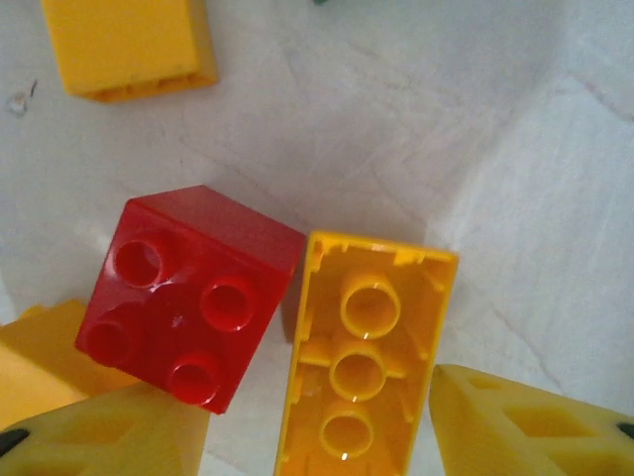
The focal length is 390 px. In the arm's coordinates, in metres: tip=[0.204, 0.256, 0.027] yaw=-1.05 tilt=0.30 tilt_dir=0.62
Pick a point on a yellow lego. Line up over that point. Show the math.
Yellow lego: at (374, 295)
Spot straight below the gripper: (318, 383)
Error right in the image: about 0.013 m
Error up in the image: about 0.023 m
Image right, in the arm's axes = (cos(yaw), sin(yaw)) = (cos(-1.05), sin(-1.05)) = (0.498, -0.867)
Image up, in the arm's axes = (-sin(yaw), cos(yaw)) = (0.867, 0.498)
Move = error right * image right + error up * image up = 0.013 * (0.498, -0.867) + 0.023 * (0.867, 0.498) = (0.026, 0.000) m
Target = tip + move = (0.204, 0.256) + (0.026, 0.000) = (0.230, 0.256) m
Length of the move = sqrt(0.026^2 + 0.000^2) = 0.026 m
Already lined up (within 0.02 m)? 0.026 >= 0.02, so no
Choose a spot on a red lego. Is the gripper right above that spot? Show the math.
Red lego: at (196, 272)
Spot straight below the gripper: (318, 383)
Error right in the image: about -0.021 m
Error up in the image: about 0.034 m
Image right, in the arm's axes = (cos(yaw), sin(yaw)) = (cos(-1.05), sin(-1.05)) = (0.498, -0.867)
Image up, in the arm's axes = (-sin(yaw), cos(yaw)) = (0.867, 0.498)
Move = error right * image right + error up * image up = -0.021 * (0.498, -0.867) + 0.034 * (0.867, 0.498) = (0.019, 0.035) m
Target = tip + move = (0.204, 0.256) + (0.019, 0.035) = (0.223, 0.291) m
Length of the move = sqrt(0.019^2 + 0.035^2) = 0.040 m
Lined up (within 0.02 m)? 0.040 >= 0.02, so no
